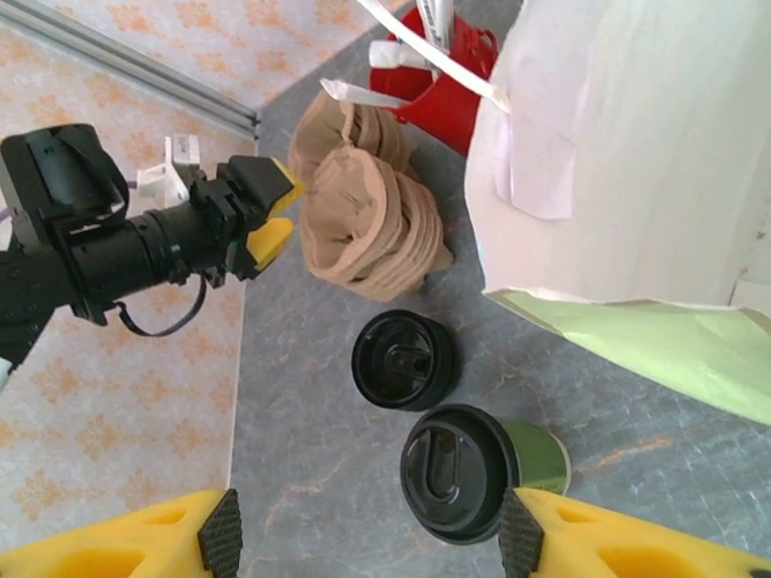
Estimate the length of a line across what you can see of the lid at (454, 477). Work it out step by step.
Actual size ≈ 8.2 cm
Edges: (431, 531), (483, 413)
Apparent size = √((483 − 431)² + (531 − 413)²) = 129 px
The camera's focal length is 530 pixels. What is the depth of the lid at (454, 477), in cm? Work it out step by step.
Depth = focal length × actual size / apparent size = 530 × 8.2 / 129 = 33.7 cm
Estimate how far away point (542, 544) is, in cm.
7.4
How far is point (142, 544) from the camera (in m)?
0.071
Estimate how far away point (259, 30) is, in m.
0.731
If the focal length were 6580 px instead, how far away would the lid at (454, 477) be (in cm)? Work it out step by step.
Depth = focal length × actual size / apparent size = 6580 × 8.2 / 129 = 418.3 cm
